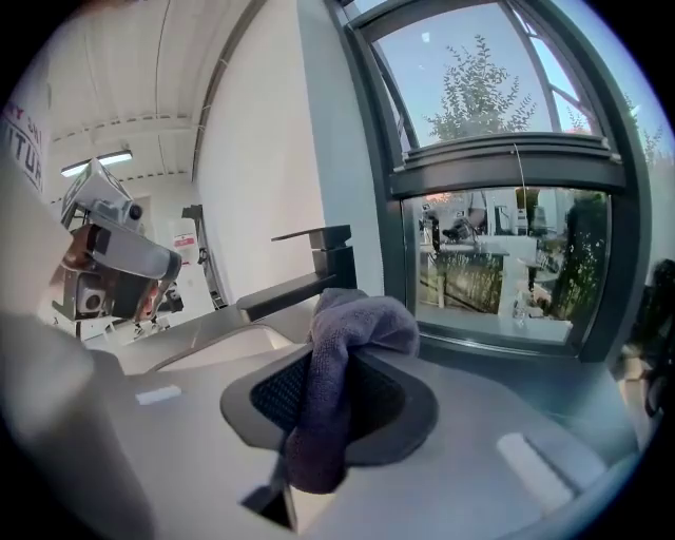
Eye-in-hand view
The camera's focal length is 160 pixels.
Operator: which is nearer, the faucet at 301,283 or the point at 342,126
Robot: The faucet at 301,283, by the look of it.
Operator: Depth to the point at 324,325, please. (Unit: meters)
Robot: Approximately 0.094 m.
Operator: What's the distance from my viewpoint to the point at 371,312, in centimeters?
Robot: Roughly 9.9 cm.
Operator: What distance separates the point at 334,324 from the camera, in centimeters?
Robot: That's 9.3 cm.
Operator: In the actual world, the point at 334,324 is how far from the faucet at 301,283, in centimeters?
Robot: My estimate is 9.7 cm.
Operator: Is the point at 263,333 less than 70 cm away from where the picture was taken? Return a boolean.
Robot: true
